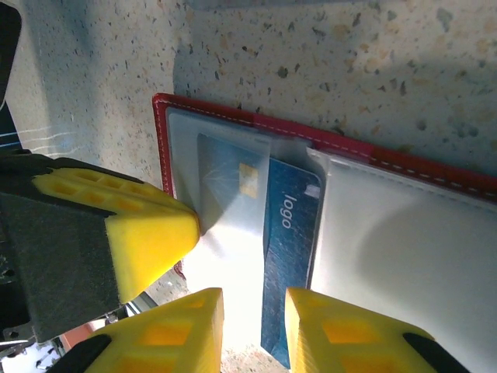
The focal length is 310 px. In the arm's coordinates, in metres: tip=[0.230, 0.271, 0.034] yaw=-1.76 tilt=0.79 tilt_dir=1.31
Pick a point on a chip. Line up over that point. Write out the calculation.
Chip: pixel (248, 180)
Going straight down, the gripper lands at: (287, 277)
Error right in the picture ≈ -0.016 m
Error up in the picture ≈ 0.032 m
Picture right, in the arm's axes = (cos(yaw), sin(yaw)) = (cos(-1.76), sin(-1.76)) = (-0.188, -0.982)
Picture up, in the arm's axes = (-sin(yaw), cos(yaw)) = (0.982, -0.188)
Move = error right × picture right + error up × picture up = -0.016 × (-0.188, -0.982) + 0.032 × (0.982, -0.188) = (0.034, 0.010) m
New position = tip + move = (0.230, 0.271) + (0.034, 0.010) = (0.264, 0.281) m
Distance to move = √(0.034² + 0.010²) = 0.035 m
Lined up to begin with (within 0.02 m)? 0.035 ≥ 0.02, so no
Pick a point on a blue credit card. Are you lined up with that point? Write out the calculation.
Blue credit card: pixel (286, 256)
Going straight down, the gripper lands at: (287, 277)
Error right in the picture ≈ -0.001 m
Error up in the picture ≈ 0.009 m
Picture right, in the arm's axes = (cos(yaw), sin(yaw)) = (cos(-1.76), sin(-1.76)) = (-0.188, -0.982)
Picture up, in the arm's axes = (-sin(yaw), cos(yaw)) = (0.982, -0.188)
Move = error right × picture right + error up × picture up = -0.001 × (-0.188, -0.982) + 0.009 × (0.982, -0.188) = (0.009, -0.001) m
New position = tip + move = (0.230, 0.271) + (0.009, -0.001) = (0.239, 0.270) m
Distance to move = √(0.009² + (-0.001)²) = 0.009 m
Lined up (within 0.02 m)? 0.009 < 0.02, so yes
